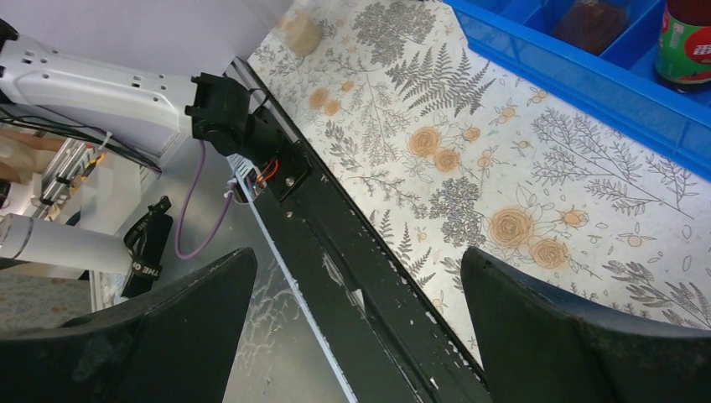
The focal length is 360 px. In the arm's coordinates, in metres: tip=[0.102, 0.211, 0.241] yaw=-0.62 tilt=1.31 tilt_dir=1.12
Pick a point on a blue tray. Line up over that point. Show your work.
Blue tray: at (605, 83)
Where the gripper would land: (500, 304)
Gap right in the image: about 0.117 m
Gap up in the image: about 0.147 m
Image right, in the arm's axes = (cos(yaw), sin(yaw)) = (cos(-0.62), sin(-0.62)) = (0.814, -0.581)
Image up, in the arm's axes = (-sin(yaw), cos(yaw)) = (0.581, 0.814)
Move = gap right * image right + gap up * image up = 0.117 * (0.814, -0.581) + 0.147 * (0.581, 0.814) = (0.181, 0.052) m
Goal = tip + move = (0.102, 0.211) + (0.181, 0.052) = (0.283, 0.263) m
Distance to move = sqrt(0.181^2 + 0.052^2) = 0.188 m
Already lined up (within 0.02 m)? 0.188 >= 0.02, so no
